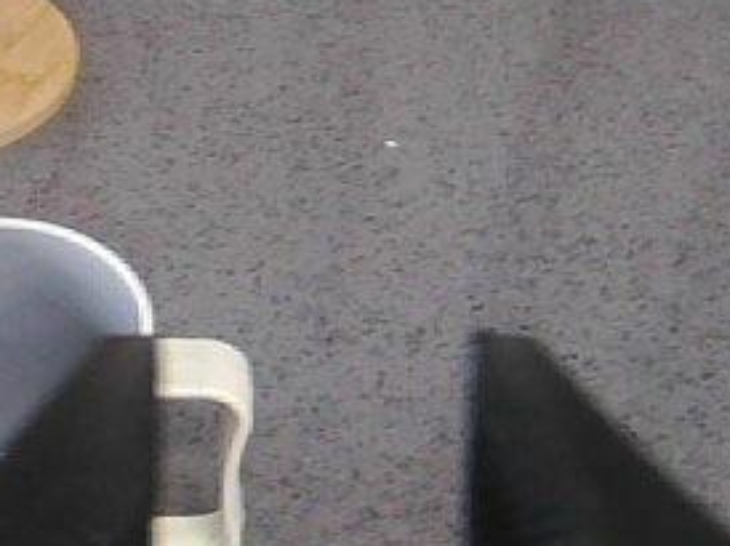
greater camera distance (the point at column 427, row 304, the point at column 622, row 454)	The point at column 427, row 304.
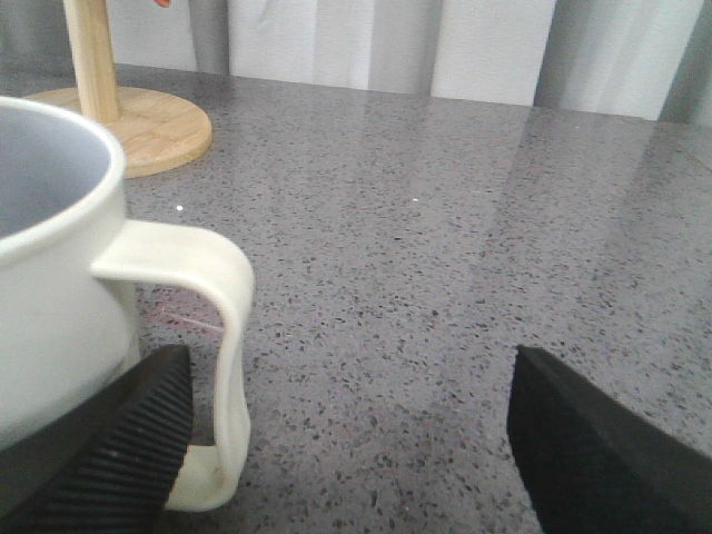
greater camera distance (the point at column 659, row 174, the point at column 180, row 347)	The point at column 659, row 174.
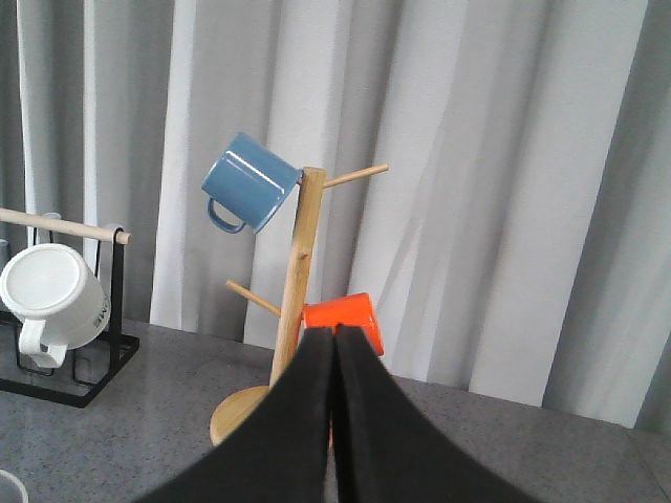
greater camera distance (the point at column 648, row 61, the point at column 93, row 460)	The point at column 648, row 61.
